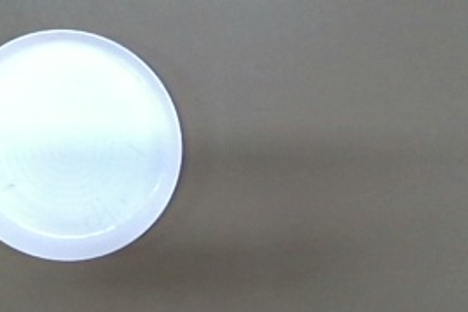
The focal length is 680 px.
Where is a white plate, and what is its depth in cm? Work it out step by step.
Location: (65, 147)
Edge pixels: (64, 30), (64, 260)
Size in pixels = 260 - 30 = 230 px
True size ≈ 18.5 cm
Depth = focal length · true size / size in pixels = 680 · 18.5 / 230 = 54.7 cm
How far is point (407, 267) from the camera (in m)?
0.569
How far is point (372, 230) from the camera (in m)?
0.563
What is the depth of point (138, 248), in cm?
56.7
